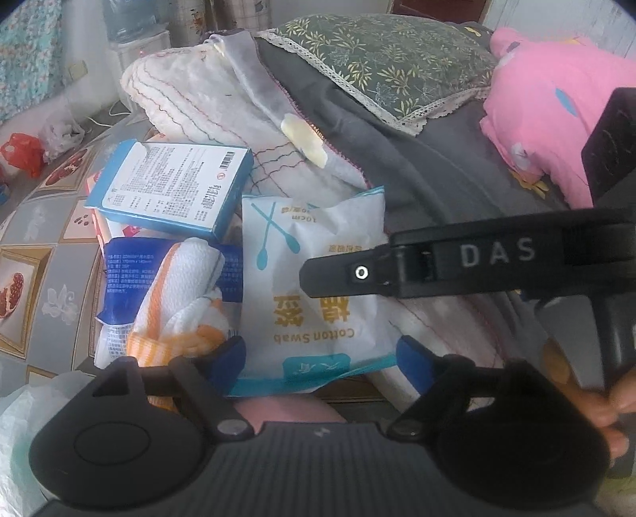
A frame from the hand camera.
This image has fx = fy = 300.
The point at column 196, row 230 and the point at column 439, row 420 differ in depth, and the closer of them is the point at column 439, row 420.
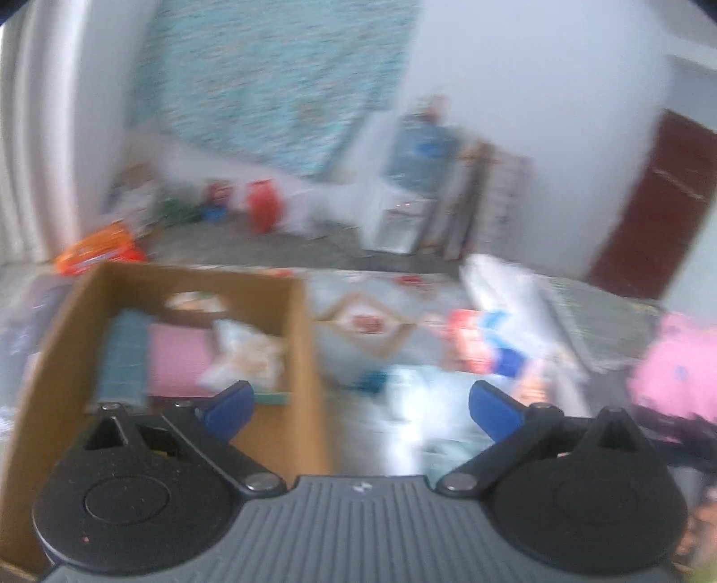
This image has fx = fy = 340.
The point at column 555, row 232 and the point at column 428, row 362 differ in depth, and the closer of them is the point at column 428, row 362.
